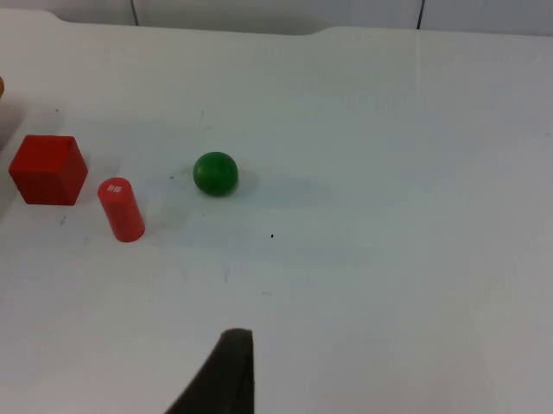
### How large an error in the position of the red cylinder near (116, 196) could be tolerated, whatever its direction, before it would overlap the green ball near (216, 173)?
About 0.062 m

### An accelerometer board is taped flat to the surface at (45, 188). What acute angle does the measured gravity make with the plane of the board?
About 2°

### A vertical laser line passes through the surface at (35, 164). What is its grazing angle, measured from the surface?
About 84°

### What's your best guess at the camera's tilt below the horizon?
About 48°

